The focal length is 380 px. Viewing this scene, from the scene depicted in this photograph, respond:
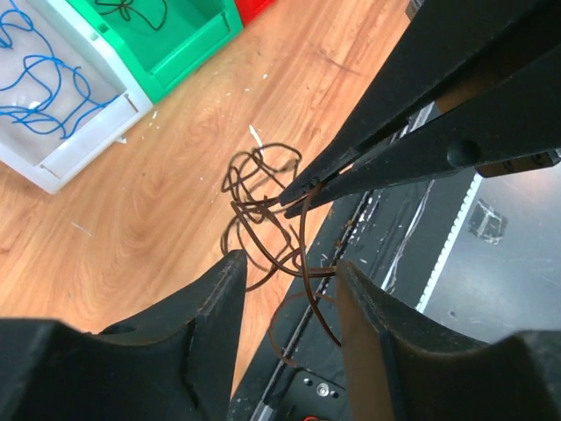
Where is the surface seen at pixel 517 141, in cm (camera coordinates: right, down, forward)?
(5.7, -1.6, 8.8)

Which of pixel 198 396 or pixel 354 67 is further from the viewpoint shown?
pixel 354 67

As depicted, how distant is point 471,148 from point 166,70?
31.3 cm

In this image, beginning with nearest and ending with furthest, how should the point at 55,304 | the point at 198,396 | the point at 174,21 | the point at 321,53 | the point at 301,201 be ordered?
the point at 198,396 → the point at 301,201 → the point at 55,304 → the point at 174,21 → the point at 321,53

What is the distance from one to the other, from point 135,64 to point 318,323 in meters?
0.317

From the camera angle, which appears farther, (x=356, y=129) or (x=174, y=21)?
(x=174, y=21)

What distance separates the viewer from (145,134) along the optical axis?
1.259 feet

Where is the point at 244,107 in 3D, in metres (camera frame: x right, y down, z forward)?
(-0.039, -0.111, 0.412)

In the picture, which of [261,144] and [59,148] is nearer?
[59,148]

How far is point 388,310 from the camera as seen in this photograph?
0.091m

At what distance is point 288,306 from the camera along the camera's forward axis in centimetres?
41.6

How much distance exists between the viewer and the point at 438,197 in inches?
18.41

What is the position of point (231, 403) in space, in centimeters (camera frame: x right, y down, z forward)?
(-5.1, 20.5, 39.9)

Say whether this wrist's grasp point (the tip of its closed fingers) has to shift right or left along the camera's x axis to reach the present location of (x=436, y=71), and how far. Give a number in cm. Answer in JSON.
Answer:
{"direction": "right", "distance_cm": 3.6}

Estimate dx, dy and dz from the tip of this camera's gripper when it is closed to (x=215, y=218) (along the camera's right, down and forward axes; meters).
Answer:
(-0.071, -0.011, 0.249)

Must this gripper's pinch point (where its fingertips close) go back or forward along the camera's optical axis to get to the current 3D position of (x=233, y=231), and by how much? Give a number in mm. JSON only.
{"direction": "forward", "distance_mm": 253}

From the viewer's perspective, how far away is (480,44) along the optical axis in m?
0.085

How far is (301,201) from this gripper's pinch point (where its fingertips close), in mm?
24

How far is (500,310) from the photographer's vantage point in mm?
485

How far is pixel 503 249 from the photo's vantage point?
49.2 cm

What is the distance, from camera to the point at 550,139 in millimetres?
81

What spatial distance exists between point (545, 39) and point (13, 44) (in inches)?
16.56

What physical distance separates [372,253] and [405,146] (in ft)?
1.134

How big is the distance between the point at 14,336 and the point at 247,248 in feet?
1.223

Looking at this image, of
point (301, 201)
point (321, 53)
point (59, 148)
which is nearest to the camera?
point (301, 201)

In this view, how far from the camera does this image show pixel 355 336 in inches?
3.74

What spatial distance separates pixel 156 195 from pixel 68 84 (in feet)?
0.428
